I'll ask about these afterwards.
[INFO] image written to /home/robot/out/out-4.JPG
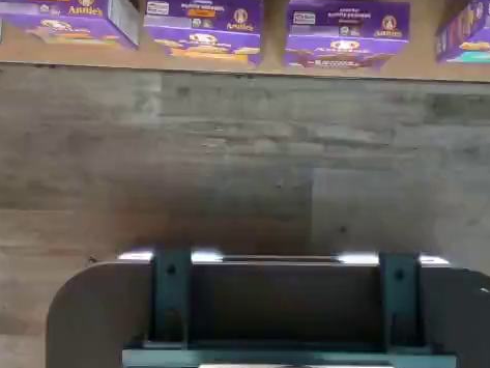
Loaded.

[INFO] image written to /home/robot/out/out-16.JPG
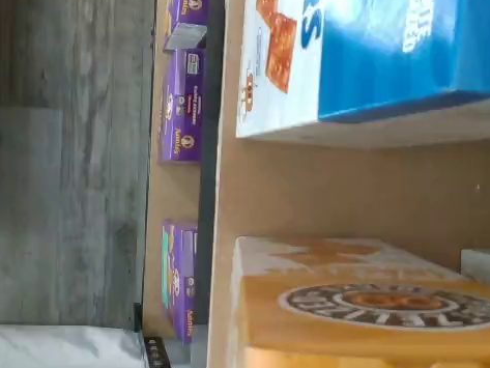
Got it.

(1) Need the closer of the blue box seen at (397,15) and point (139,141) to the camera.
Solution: blue box seen at (397,15)
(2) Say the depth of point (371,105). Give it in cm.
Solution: 15.2
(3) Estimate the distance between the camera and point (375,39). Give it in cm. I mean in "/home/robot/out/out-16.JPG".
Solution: 15.3
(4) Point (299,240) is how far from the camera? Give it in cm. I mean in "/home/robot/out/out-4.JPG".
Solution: 100.7
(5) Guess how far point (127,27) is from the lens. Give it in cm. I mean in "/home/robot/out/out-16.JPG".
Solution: 102.6
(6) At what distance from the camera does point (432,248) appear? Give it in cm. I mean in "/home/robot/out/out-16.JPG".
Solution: 34.6
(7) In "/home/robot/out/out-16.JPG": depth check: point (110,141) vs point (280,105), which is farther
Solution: point (110,141)
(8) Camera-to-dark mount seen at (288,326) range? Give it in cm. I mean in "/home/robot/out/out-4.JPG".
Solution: 67.7
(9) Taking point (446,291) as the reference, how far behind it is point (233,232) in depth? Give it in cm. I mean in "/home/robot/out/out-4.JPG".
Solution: 34.2
